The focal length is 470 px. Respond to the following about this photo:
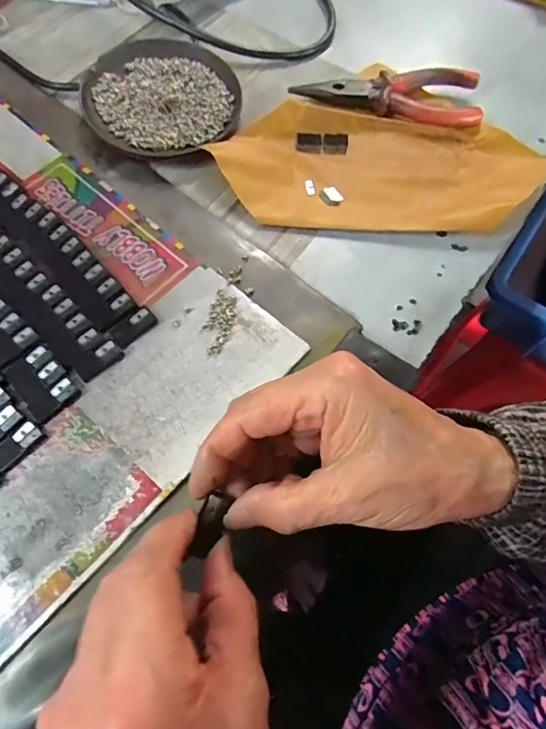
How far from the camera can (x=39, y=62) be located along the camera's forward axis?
0.39 m

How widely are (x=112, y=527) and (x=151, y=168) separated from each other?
24.6 cm

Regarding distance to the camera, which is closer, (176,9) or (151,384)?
(151,384)

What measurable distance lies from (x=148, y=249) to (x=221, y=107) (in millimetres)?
129

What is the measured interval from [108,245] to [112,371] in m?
0.09

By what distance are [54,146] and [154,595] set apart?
0.33 meters

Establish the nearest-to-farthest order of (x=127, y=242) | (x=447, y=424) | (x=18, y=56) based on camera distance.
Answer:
(x=447, y=424) → (x=127, y=242) → (x=18, y=56)

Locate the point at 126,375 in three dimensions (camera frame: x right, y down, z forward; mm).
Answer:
(-85, 7, 272)

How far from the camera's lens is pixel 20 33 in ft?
1.32

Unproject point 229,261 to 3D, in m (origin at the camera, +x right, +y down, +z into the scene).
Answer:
(-0.028, -0.067, 0.308)

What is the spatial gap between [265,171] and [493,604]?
335 mm

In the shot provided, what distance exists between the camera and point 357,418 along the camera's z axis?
177mm

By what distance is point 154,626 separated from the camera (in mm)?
140

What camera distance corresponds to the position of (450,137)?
14.32 inches

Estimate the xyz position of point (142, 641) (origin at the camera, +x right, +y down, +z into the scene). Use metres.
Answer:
(-0.038, 0.080, 0.136)

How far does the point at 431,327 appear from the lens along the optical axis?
0.29m

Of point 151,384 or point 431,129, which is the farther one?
point 431,129

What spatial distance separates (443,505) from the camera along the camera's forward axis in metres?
0.18

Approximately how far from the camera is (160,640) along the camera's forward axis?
0.14 metres

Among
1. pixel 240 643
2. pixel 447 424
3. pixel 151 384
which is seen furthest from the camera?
pixel 151 384

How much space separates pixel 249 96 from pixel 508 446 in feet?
1.08

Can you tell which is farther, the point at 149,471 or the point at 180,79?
the point at 180,79

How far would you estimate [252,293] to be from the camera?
0.30 meters
